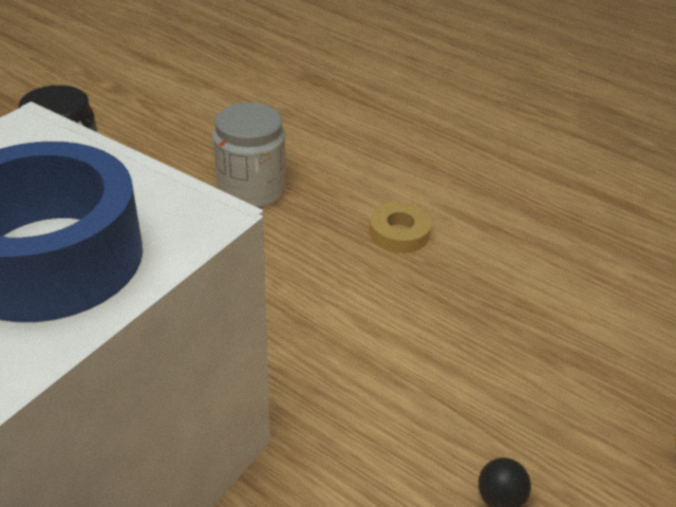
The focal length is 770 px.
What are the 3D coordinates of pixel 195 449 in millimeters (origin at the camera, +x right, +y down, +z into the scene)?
(-102, 140, 560)

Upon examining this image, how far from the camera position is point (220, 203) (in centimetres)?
51.7

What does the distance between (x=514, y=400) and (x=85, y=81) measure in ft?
2.517

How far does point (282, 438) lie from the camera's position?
674 millimetres

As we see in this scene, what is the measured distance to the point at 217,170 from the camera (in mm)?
904

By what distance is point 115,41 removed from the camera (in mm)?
1221

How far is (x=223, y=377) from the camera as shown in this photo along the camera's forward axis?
1.810 feet

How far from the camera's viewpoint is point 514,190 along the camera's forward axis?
0.967m

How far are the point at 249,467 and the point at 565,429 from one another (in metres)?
0.283

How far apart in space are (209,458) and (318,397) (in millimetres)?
149

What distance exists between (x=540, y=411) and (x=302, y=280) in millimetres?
280

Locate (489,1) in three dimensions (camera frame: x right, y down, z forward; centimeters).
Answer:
(27.9, -46.3, 141.3)

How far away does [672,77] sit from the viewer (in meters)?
1.220

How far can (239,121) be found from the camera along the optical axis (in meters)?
0.871

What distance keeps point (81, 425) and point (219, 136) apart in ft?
1.608

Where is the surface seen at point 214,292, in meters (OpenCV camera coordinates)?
(-0.078, 0.024, 0.496)

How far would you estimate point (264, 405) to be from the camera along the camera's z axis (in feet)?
2.068
